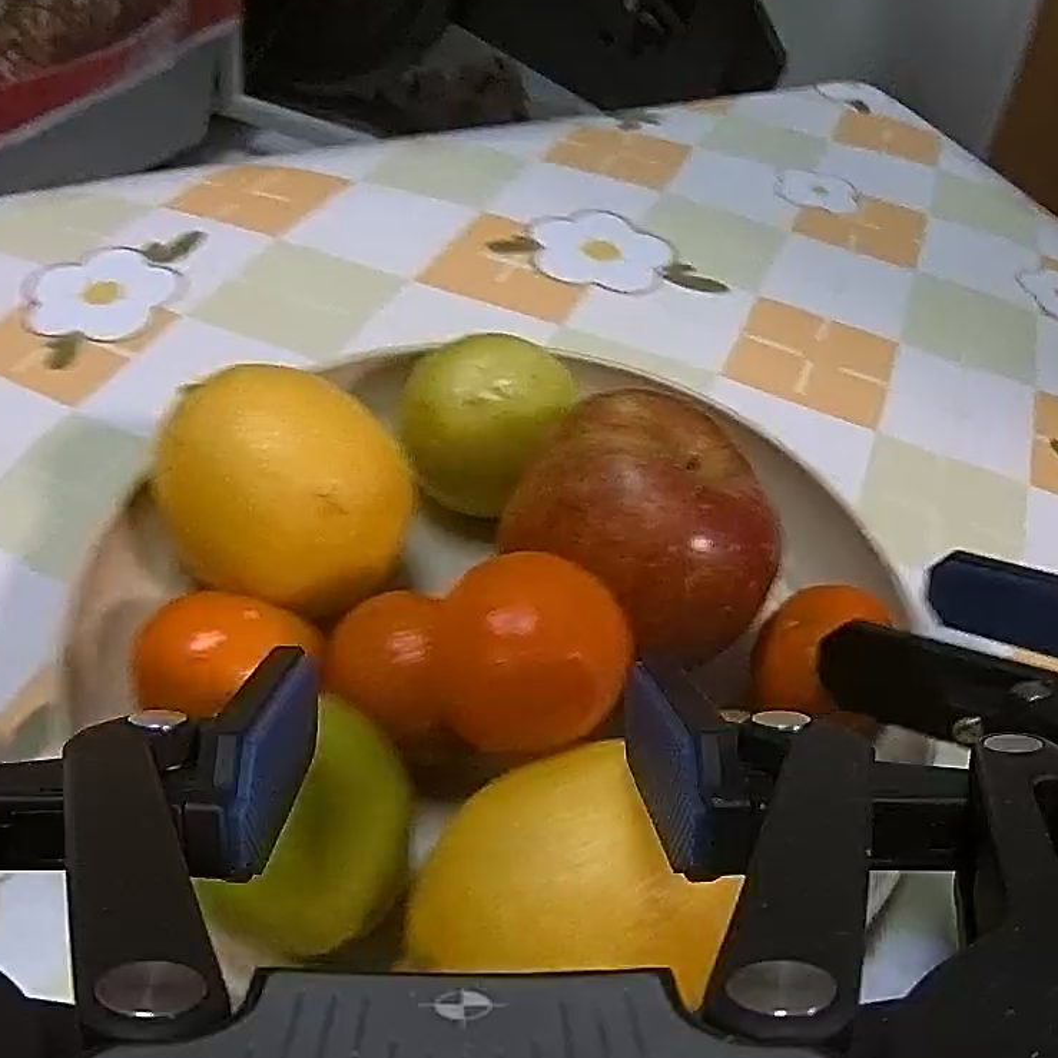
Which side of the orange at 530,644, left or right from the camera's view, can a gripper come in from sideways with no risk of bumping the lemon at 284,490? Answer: right
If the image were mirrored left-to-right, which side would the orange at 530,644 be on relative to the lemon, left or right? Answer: left
